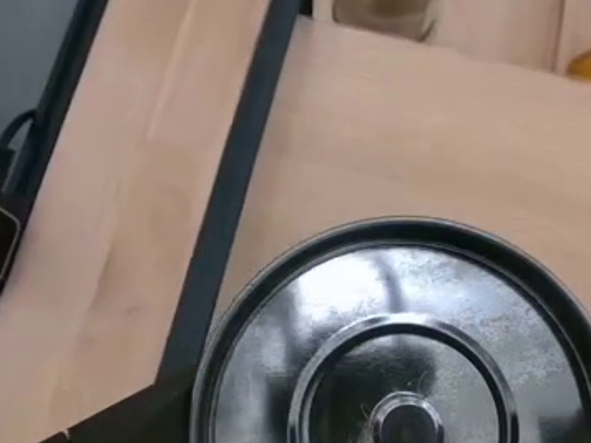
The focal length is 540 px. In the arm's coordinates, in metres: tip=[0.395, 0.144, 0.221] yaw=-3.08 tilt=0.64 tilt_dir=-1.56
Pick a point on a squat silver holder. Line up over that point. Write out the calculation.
Squat silver holder: pixel (412, 405)
Where the gripper would land: (400, 384)
Offset right in the image ≈ 0.000 m
Offset up in the image ≈ -0.005 m
Image right, in the arm's axes = (cos(yaw), sin(yaw)) = (cos(-3.08), sin(-3.08)) = (-0.998, -0.062)
Image up, in the arm's axes = (-sin(yaw), cos(yaw)) = (0.062, -0.998)
Move = offset right × image right + offset up × image up = 0.000 × (-0.998, -0.062) + (-0.005) × (0.062, -0.998) = (0.000, 0.005) m
Target = tip + move = (0.395, 0.144) + (0.000, 0.005) = (0.395, 0.149) m
Length of the move = √(0.000² + 0.005²) = 0.005 m
Lined up to begin with (within 0.02 m)? 0.005 < 0.02, so yes
